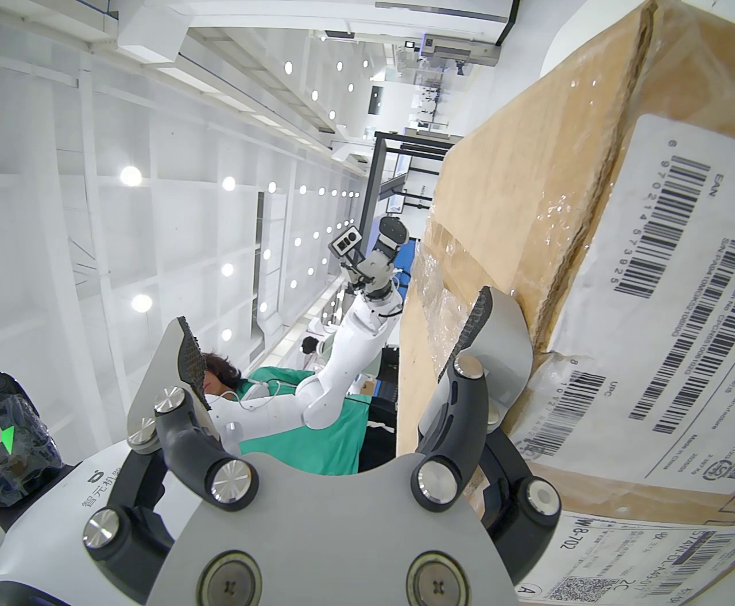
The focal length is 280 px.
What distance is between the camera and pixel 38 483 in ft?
1.33

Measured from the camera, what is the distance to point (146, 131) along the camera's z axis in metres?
3.07

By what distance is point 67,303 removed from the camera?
2609 millimetres

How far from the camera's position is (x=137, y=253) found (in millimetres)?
3325

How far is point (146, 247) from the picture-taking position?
3.40 m

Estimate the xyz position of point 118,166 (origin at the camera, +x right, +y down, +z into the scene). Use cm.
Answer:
(-240.5, -143.0, 288.6)

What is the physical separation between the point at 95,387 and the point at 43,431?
11.562 ft

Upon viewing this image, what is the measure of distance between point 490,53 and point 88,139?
476.6 centimetres

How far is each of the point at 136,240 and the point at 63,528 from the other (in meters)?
3.78

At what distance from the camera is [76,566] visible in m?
0.29

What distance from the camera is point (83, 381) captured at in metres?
2.90

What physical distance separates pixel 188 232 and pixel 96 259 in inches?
47.61

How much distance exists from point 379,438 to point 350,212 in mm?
7002

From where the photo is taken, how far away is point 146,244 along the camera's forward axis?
11.178ft

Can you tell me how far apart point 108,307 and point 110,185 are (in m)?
1.33

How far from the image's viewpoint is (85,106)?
241.0cm

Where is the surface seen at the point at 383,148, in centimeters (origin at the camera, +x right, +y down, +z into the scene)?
(16.0, -65.5, 117.8)

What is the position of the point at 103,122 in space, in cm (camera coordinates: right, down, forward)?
(-239.3, -178.0, 264.8)
